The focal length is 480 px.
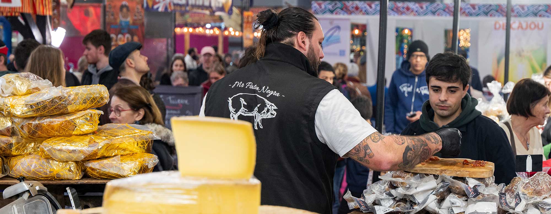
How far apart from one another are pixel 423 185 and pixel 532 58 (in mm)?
7600

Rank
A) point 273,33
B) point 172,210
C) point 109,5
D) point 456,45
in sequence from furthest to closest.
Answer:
1. point 109,5
2. point 456,45
3. point 273,33
4. point 172,210

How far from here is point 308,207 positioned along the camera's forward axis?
195 centimetres

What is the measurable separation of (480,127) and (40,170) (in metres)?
2.19

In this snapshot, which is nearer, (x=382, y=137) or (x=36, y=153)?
(x=382, y=137)

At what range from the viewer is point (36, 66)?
3.45 metres

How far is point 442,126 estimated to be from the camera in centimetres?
263

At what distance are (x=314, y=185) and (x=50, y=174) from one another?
123 centimetres

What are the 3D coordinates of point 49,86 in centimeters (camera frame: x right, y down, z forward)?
(-110, -10, 236)

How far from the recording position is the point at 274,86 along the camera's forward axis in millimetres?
1934

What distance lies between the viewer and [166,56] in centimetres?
1045

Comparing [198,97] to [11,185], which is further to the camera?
[198,97]

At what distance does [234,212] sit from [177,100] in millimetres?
5970

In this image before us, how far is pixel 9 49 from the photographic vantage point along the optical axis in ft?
24.1

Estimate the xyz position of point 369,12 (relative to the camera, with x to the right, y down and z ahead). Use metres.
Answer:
(1.58, -1.59, 8.14)

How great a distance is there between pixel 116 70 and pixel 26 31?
1988 mm

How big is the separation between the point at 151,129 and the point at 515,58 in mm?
7505

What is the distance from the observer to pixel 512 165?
2418 millimetres

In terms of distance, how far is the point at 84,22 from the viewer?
9781 mm

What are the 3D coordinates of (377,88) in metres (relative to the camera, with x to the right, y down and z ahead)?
(0.57, -0.10, 2.72)

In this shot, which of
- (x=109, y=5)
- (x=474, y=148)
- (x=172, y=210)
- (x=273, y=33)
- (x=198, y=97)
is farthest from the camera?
(x=109, y=5)

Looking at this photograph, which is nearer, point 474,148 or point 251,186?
point 251,186

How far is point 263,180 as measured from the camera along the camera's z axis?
6.40 feet
